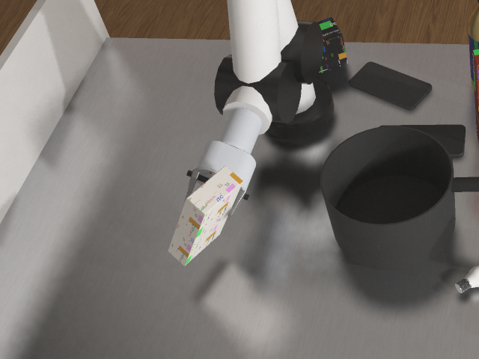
What's the distance to the spot at (68, 156) from the camera position?
=> Roughly 171 centimetres.
Nearer to camera: the box at (204, 215), or the spot at (419, 174)?
=> The box at (204, 215).
Is the camera closer to the bulb at (468, 280) than to the phone at (391, 85)? Reply YES or NO.
=> YES.
Checking: how far is the box at (204, 215) from the pot at (391, 194)?
=> Roughly 36 centimetres.
